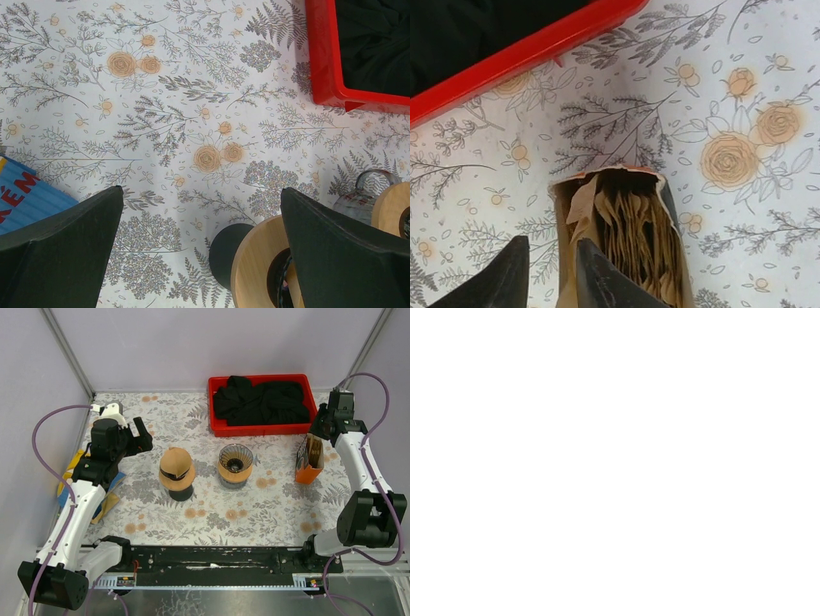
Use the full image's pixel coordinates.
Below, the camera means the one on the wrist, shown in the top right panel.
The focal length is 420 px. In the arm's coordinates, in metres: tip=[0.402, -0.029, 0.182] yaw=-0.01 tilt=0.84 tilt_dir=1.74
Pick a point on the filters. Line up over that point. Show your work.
Filters: pixel (635, 234)
Where the gripper would land: (572, 229)
Offset right in the picture ≈ 0.028 m
Offset up in the picture ≈ -0.004 m
Picture right, in the arm's axes = (cos(yaw), sin(yaw)) = (cos(-0.01), sin(-0.01)) = (1.000, -0.010)
Picture up, in the arm's axes = (-sin(yaw), cos(yaw)) = (0.010, 1.000)
Move = offset right × picture right + offset up × picture up = 0.028 × (1.000, -0.010) + (-0.004) × (0.010, 1.000) = (0.028, -0.004) m
New position = tip + move = (0.402, -0.029) + (0.028, -0.004) = (0.430, -0.033) m
Distance to move = √(0.028² + (-0.004)²) = 0.028 m
Lined up before the move (within 0.02 m)? 0.028 ≥ 0.02, so no
